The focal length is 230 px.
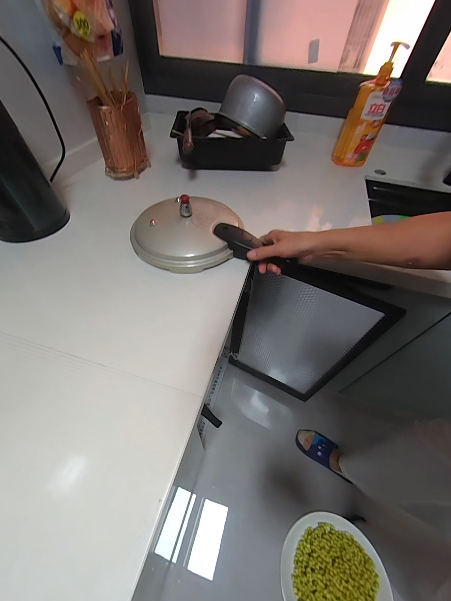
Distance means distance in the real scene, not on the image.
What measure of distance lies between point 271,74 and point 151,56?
42.4 cm

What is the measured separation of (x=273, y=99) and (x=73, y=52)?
0.50 meters

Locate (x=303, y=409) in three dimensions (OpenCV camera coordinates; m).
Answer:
(0.368, 0.515, 1.099)

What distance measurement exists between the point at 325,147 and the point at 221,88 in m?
0.44

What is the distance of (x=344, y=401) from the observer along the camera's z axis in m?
1.06

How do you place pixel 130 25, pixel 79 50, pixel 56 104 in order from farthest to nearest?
1. pixel 130 25
2. pixel 56 104
3. pixel 79 50

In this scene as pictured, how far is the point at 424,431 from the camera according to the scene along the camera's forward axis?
0.54m

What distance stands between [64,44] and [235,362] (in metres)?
1.11

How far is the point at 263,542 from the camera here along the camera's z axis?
32.40 inches

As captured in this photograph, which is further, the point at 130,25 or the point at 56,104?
the point at 130,25

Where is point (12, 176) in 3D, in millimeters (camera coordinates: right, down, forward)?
(-404, -235, 440)

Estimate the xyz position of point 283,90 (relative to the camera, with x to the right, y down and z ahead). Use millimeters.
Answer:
(196, -712, 786)

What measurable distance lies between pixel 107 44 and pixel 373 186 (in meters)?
0.89

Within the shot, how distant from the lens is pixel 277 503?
889 mm

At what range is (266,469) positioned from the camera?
0.96 metres

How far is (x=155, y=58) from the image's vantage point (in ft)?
2.64

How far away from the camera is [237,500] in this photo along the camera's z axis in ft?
2.89

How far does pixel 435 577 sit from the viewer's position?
1.403ft

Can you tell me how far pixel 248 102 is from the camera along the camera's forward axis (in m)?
0.67

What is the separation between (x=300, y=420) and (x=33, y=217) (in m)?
1.22

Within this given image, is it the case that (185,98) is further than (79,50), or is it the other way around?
(185,98)

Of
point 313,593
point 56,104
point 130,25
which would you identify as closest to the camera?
point 313,593

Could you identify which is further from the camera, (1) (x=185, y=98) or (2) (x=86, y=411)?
(1) (x=185, y=98)
